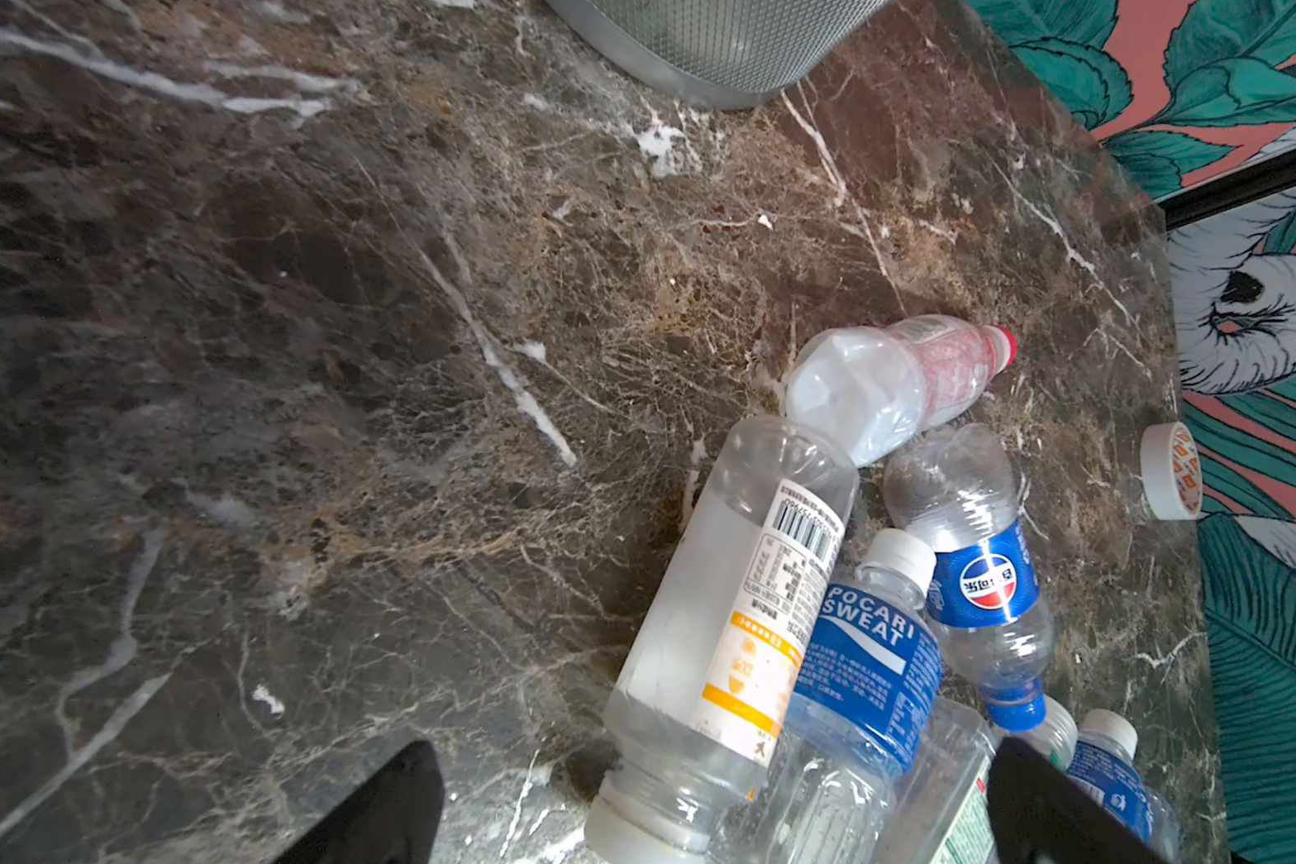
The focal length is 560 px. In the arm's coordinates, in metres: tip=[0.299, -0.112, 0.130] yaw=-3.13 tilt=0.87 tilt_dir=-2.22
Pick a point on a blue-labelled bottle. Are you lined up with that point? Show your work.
Blue-labelled bottle: pixel (794, 848)
Going straight down, the gripper lands at: (499, 668)
Gap right in the image: about 0.083 m
Gap up in the image: about -0.055 m
Image right, in the arm's axes = (cos(yaw), sin(yaw)) = (cos(-3.13), sin(-3.13)) = (-1.000, -0.012)
Image up, in the arm's axes = (-sin(yaw), cos(yaw)) = (0.012, -1.000)
Move = gap right * image right + gap up * image up = 0.083 * (-1.000, -0.012) + (-0.055) * (0.012, -1.000) = (-0.084, 0.054) m
Goal = tip + move = (0.299, -0.112) + (-0.084, 0.054) = (0.215, -0.058) m
Distance to move = sqrt((-0.084)^2 + 0.054^2) = 0.100 m
Lined up (within 0.02 m)? 0.100 >= 0.02, so no
